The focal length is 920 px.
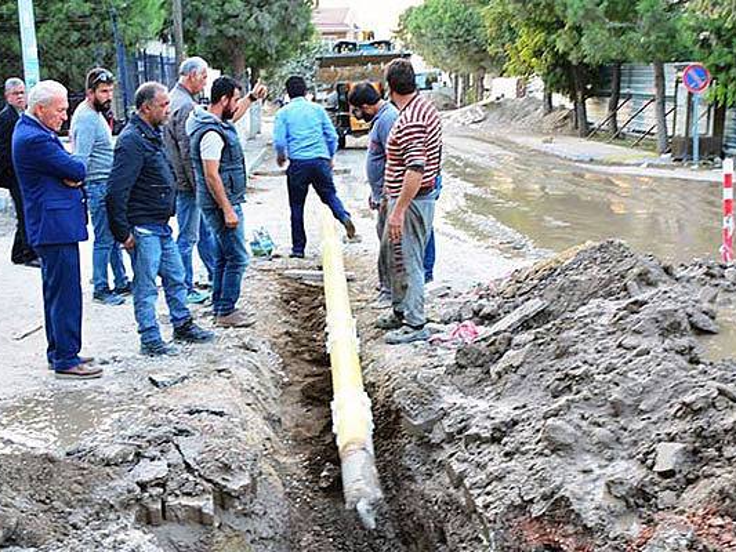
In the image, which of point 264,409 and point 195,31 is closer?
point 264,409

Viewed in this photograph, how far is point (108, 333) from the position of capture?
23.0 feet

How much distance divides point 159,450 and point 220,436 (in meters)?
0.41

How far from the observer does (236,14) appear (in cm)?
2747

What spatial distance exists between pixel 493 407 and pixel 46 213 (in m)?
3.03

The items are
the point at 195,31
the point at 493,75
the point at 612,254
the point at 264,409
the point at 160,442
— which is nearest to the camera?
the point at 160,442

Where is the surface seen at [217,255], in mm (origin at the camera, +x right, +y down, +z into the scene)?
(-1194, -159, 7224)

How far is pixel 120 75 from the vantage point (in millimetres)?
18315

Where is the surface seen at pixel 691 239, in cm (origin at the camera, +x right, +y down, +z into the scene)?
(421, -48, 1212)

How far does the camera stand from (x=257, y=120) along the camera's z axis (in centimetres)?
3055

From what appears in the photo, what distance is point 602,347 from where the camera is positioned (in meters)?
5.40

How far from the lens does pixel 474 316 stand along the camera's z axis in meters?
7.30

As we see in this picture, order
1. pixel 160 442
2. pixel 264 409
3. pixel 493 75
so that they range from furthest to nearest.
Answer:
pixel 493 75
pixel 264 409
pixel 160 442

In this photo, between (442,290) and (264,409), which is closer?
(264,409)

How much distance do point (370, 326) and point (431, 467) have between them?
243 cm

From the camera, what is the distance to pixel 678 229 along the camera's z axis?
507 inches

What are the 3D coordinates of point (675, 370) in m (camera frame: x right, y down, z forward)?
(1.58, 0.49, 4.77)

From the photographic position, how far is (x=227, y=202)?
22.4ft

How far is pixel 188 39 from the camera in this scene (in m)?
27.9

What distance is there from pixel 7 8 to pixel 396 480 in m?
15.7

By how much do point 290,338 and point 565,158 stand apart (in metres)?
18.3

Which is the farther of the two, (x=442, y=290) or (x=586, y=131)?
(x=586, y=131)

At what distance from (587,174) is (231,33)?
1247 centimetres
